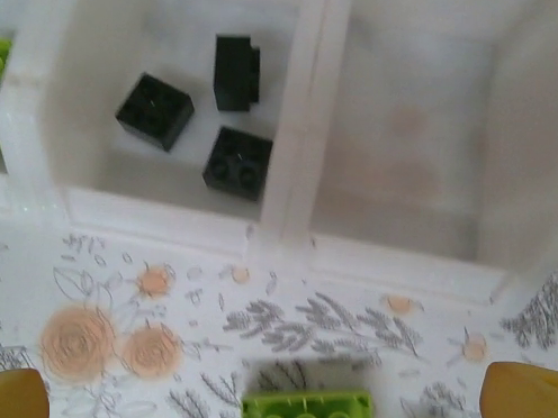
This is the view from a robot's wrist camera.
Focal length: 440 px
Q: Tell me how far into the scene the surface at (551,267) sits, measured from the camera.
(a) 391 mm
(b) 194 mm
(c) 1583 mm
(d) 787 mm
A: (b)
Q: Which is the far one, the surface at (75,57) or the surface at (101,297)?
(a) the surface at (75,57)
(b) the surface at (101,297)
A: (b)
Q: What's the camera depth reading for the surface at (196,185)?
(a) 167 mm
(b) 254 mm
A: (b)
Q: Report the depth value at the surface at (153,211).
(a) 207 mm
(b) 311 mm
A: (a)
